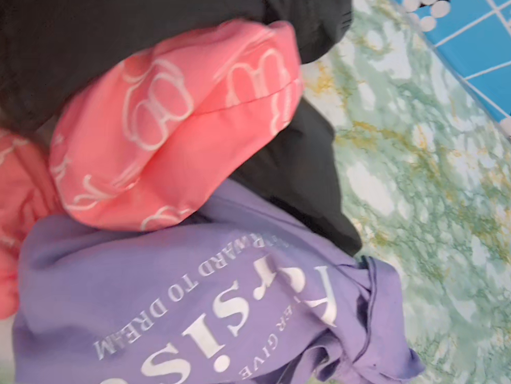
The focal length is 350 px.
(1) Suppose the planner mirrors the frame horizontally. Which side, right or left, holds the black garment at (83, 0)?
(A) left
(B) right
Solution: B
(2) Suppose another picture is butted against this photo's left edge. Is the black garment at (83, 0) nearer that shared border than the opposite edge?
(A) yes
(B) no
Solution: A
